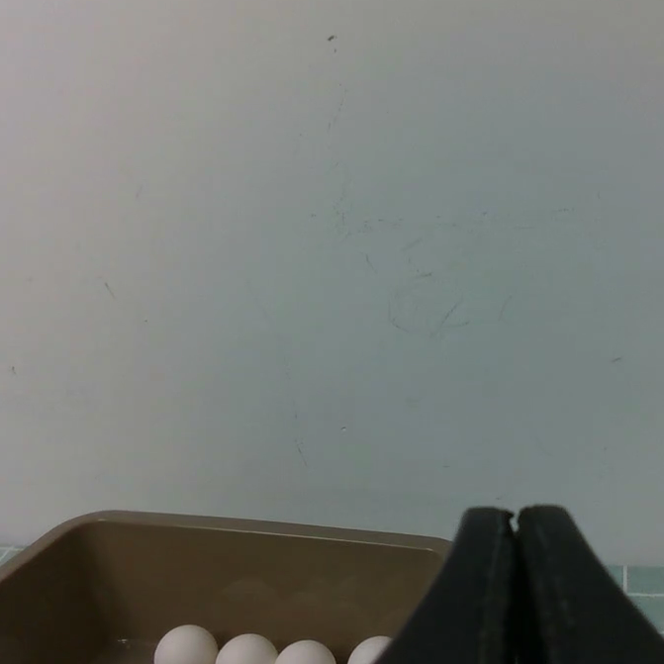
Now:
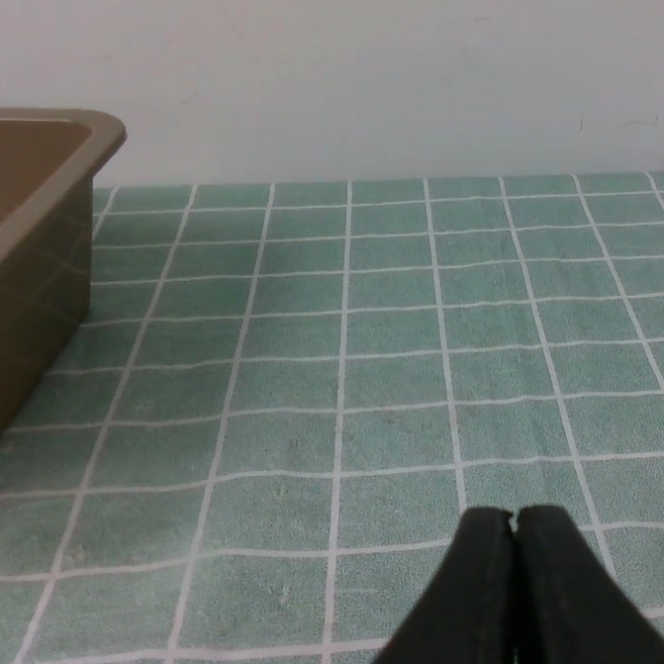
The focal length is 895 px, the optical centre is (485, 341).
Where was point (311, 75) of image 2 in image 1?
[598, 485]
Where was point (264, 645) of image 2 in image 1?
out of view
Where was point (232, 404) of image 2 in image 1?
out of view
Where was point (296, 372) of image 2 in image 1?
out of view
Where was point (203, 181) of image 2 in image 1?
hidden
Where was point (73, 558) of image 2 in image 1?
out of view
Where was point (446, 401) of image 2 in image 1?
out of view
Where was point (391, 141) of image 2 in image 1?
[661, 535]
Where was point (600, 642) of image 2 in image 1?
on the gripper
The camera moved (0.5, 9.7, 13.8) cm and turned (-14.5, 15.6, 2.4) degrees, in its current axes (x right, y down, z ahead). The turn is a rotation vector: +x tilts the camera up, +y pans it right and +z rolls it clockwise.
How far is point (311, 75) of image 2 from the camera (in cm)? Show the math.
In image 1: (598, 485)
Lens distortion: small
Without the rotation = (598, 485) rotated by (14.5, -15.6, -2.4) degrees = (353, 256)
Shift in y = 256 − 75 = 181 px
Pixels from centre = 256 − 341 = -85 px
Depth = (focal length × move down − pixels from centre × move ahead) / shift = (895 × 9.7 − (-85) × 13.8) / 181 = (8681.5 − (-1173)) / 181 = 9854.5 / 181 = 54.4 cm
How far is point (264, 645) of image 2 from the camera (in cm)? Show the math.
In image 1: out of view, so can't triangulate
Estimated depth ≈ 29.0 cm
